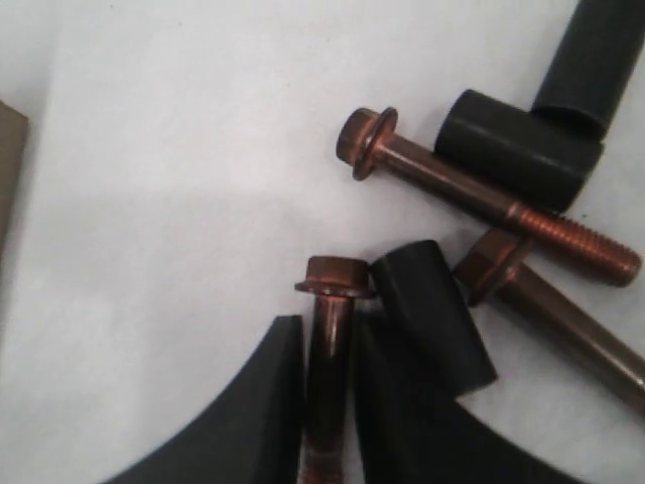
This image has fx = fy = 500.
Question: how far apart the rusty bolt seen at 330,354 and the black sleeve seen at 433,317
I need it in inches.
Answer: 0.9 inches

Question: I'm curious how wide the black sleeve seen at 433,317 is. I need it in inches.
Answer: 0.6 inches

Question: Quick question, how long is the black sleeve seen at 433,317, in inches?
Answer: 1.2 inches

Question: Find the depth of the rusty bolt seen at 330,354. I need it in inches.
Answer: 4.2 inches

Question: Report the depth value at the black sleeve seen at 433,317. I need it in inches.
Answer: 4.0 inches

